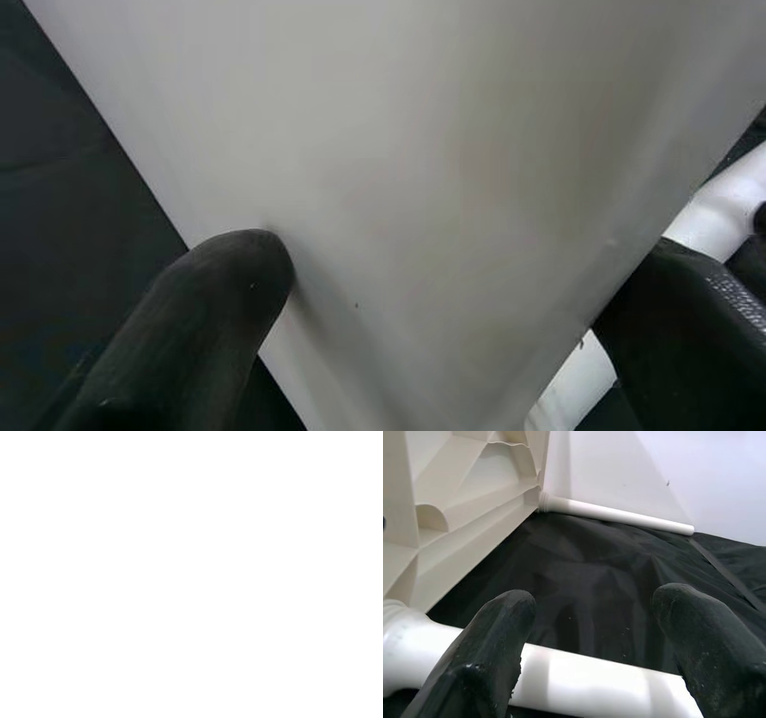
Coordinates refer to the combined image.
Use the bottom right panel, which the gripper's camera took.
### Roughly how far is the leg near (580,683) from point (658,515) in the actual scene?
about 22.4 inches

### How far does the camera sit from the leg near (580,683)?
about 5.5 inches

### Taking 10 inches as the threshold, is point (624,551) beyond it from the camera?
yes

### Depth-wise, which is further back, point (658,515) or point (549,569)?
point (658,515)

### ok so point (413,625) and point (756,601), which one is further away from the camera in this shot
point (756,601)

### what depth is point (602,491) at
about 24.3 inches

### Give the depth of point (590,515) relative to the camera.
about 23.9 inches

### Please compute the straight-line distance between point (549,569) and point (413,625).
about 6.6 inches

